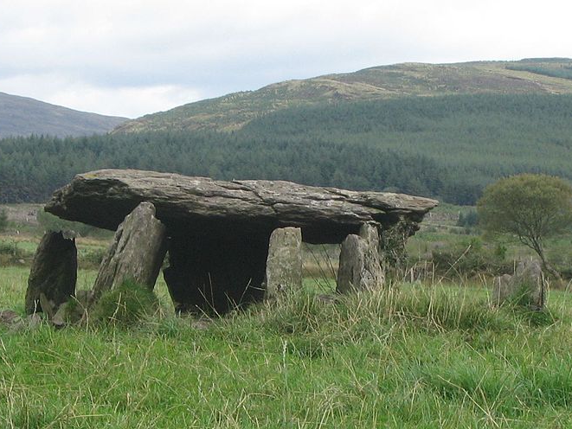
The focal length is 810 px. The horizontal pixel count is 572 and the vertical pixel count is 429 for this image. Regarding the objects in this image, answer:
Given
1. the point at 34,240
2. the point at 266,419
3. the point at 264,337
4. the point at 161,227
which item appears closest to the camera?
the point at 266,419

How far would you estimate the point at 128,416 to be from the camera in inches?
247

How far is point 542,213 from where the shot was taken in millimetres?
57047

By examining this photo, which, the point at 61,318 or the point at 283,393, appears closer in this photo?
the point at 283,393

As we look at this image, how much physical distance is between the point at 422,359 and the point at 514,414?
145 cm

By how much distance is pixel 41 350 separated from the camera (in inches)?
326

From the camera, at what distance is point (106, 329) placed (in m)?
9.54

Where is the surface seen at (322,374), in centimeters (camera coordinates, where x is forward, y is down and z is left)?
(746, 147, -33)

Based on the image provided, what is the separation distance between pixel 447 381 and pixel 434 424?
0.90 m

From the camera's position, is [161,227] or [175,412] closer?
[175,412]

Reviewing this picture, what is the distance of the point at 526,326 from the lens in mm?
9844

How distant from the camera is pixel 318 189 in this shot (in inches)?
531

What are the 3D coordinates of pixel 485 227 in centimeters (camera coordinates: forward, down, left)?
(5959, 98, -1447)

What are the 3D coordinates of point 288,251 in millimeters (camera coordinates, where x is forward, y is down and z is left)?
(11575, 523, -36)

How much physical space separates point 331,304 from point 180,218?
4.22 meters

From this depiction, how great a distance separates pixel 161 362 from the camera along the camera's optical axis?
7.88 metres

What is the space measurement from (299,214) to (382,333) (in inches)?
176

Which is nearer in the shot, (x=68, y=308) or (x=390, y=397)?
(x=390, y=397)

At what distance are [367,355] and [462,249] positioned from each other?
29995mm

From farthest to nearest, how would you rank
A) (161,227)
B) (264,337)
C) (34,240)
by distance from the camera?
(34,240) > (161,227) > (264,337)

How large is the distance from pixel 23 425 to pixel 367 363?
3.28 meters

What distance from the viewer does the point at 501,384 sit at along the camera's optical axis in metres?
6.95

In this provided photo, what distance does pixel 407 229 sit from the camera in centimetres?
1393
